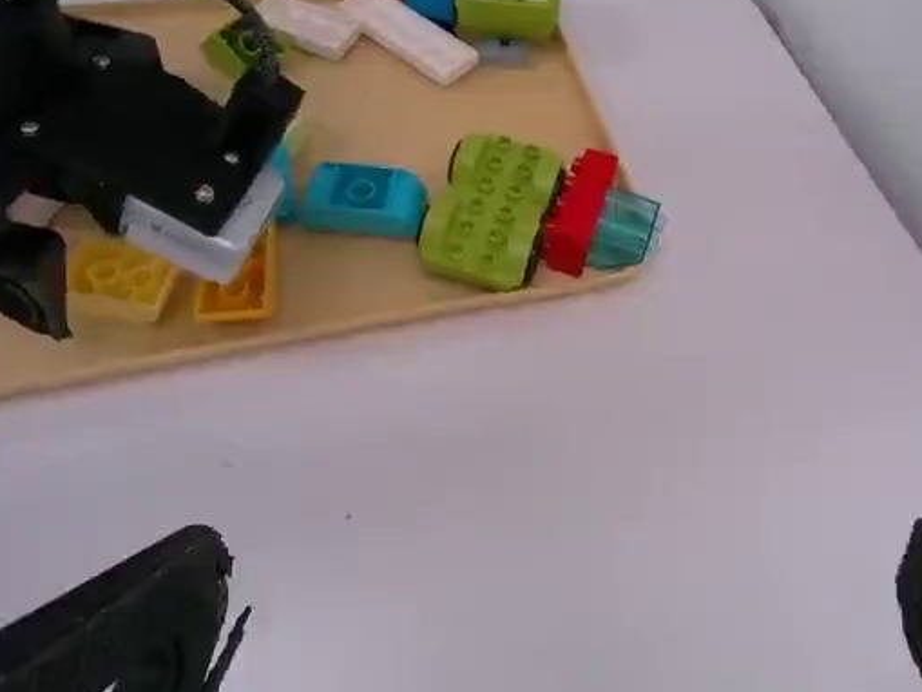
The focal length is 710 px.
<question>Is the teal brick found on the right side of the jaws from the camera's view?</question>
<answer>No.</answer>
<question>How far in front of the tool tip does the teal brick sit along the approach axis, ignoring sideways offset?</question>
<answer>28.3 cm.</answer>
